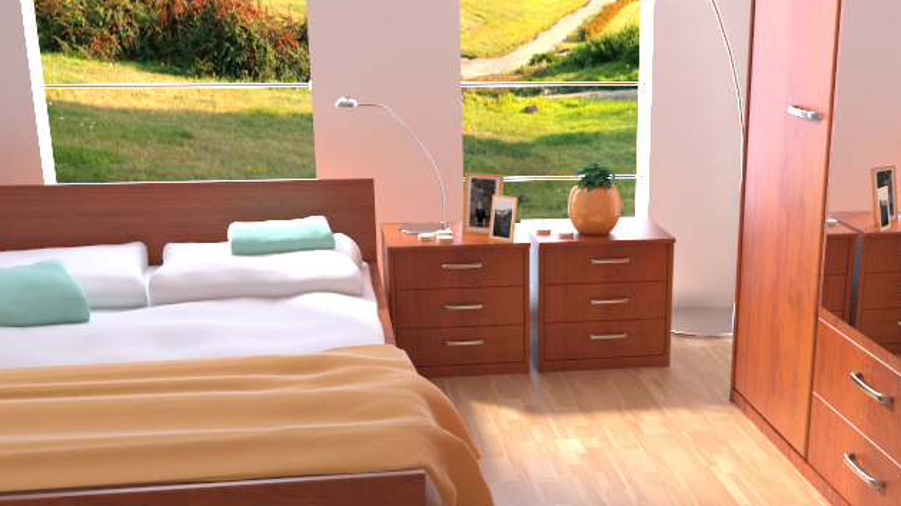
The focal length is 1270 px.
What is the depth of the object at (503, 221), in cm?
392.8
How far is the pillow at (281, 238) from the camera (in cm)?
398.6
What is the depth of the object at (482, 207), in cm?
400.7
